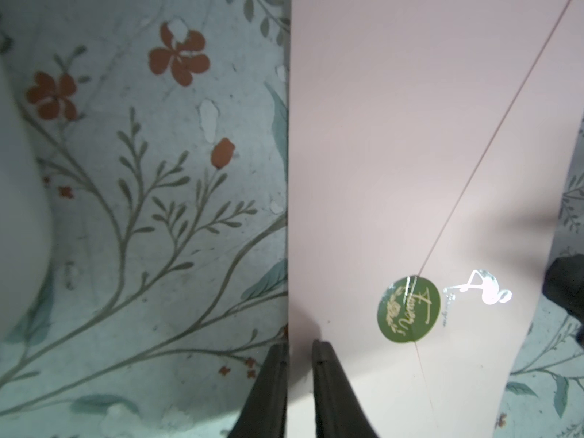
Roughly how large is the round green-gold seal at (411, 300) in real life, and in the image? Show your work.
Actual span: about 2.7 cm
Edges: (399, 342), (419, 276)
Span in the image = sqrt((419 - 399)^2 + (342 - 276)^2) = 69 px
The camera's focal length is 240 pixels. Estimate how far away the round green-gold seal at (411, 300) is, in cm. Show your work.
Distance = focal length * actual span / span in the image = 240 * 2.7 / 69 = 9.4 cm
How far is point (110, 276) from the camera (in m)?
0.07
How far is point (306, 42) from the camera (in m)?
0.08
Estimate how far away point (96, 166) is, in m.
0.07
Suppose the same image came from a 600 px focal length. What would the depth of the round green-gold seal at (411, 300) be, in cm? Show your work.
Distance = focal length * actual span / span in the image = 600 * 2.7 / 69 = 23.5 cm
